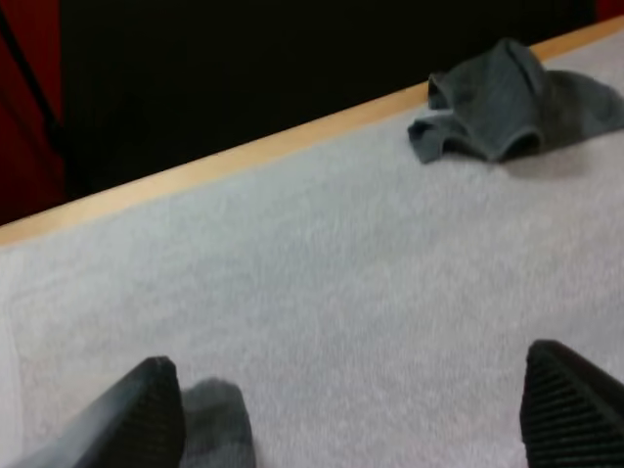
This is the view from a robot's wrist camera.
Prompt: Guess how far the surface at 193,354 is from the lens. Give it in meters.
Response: roughly 0.509 meters

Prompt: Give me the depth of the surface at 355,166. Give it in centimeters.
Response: roughly 67.7 centimeters

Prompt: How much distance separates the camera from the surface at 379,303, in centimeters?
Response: roughly 51.4 centimeters

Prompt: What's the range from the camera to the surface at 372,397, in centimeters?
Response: roughly 44.4 centimeters

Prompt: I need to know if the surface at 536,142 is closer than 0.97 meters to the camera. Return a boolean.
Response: true

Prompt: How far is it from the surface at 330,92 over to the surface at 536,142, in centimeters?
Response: roughly 57.4 centimeters

